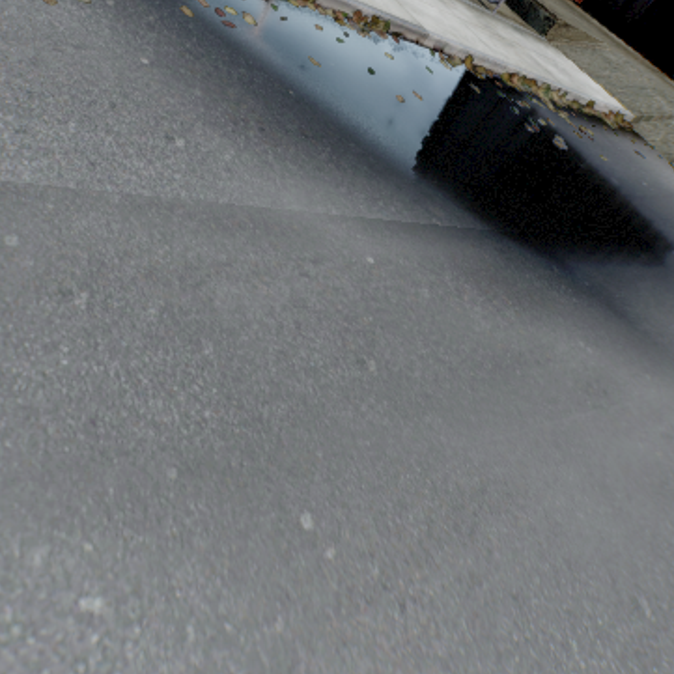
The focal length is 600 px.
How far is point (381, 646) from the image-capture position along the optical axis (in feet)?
7.49

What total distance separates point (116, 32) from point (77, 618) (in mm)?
3739

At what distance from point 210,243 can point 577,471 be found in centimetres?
239

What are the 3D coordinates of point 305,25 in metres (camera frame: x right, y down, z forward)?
(-0.34, -3.40, 6.05)

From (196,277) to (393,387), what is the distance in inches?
45.0

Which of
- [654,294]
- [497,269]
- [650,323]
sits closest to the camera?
[497,269]

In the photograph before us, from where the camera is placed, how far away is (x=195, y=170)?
3417 mm

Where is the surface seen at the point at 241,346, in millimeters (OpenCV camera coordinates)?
(-442, 23, 2778)

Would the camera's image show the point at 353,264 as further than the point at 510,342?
No

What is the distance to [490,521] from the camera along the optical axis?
9.62 feet

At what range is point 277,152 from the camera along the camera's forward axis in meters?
4.04

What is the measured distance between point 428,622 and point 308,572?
515 mm

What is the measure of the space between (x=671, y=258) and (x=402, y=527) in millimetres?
6122

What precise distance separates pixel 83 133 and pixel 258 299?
53.3 inches

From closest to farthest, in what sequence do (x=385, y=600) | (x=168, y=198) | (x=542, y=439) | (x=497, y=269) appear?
(x=385, y=600), (x=168, y=198), (x=542, y=439), (x=497, y=269)

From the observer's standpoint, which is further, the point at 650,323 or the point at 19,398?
the point at 650,323

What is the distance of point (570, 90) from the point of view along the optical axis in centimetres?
1023

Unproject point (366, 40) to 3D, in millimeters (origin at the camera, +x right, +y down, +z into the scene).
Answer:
(365, -3627, 6814)

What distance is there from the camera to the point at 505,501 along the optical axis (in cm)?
307

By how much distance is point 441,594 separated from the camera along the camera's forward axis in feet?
8.36

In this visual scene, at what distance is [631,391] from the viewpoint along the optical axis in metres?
4.48

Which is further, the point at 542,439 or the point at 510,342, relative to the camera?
the point at 510,342

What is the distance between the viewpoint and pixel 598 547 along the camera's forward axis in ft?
10.6
